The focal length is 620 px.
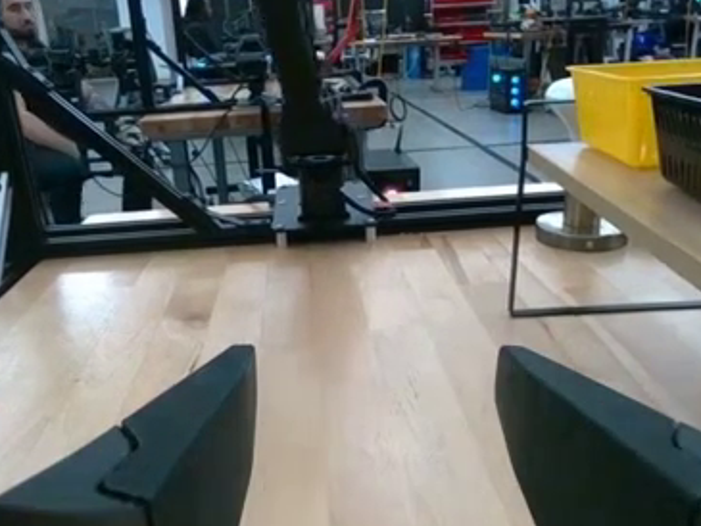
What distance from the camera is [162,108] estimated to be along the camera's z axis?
2.032 m

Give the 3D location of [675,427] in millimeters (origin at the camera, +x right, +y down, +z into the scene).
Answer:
(39, 20, 76)

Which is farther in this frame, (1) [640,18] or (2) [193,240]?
(1) [640,18]

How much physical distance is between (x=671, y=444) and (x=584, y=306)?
50.6cm

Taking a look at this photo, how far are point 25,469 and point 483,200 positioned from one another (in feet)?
1.983

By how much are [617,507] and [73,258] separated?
0.756m

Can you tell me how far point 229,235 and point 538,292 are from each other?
0.363 meters

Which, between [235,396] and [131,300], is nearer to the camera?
[235,396]

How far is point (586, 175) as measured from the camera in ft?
1.267

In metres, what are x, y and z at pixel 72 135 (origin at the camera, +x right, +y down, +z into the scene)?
(-0.317, -0.145, 0.697)

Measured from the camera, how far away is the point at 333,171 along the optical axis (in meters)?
0.736

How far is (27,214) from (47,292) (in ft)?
0.450

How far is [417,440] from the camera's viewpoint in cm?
38.8

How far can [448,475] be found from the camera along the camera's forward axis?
1.172 feet

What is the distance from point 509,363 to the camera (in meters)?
0.103

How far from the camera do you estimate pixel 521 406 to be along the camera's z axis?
0.317 feet

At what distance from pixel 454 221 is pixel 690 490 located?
71.2 centimetres

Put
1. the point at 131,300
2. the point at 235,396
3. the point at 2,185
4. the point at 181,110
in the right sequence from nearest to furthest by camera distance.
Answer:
the point at 235,396 → the point at 131,300 → the point at 2,185 → the point at 181,110

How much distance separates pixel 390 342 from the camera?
1.663 ft

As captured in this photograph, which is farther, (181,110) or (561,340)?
(181,110)

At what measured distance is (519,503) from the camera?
33.5cm

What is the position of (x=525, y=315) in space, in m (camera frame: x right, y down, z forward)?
(0.149, 0.045, 0.540)

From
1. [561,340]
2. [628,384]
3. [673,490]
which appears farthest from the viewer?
[561,340]
